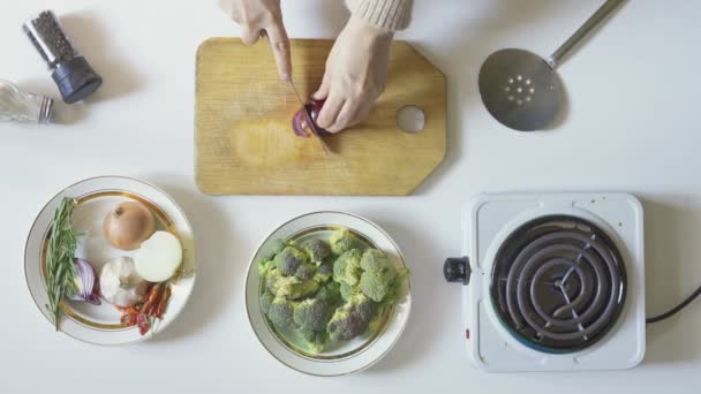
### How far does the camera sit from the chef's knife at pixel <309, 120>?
4.0ft

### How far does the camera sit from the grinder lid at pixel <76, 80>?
3.9ft

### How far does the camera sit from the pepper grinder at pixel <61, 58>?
4.0ft

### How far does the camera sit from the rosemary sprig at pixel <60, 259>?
3.9ft

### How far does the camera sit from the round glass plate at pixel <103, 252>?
4.0ft

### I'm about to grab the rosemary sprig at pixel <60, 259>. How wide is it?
0.1ft

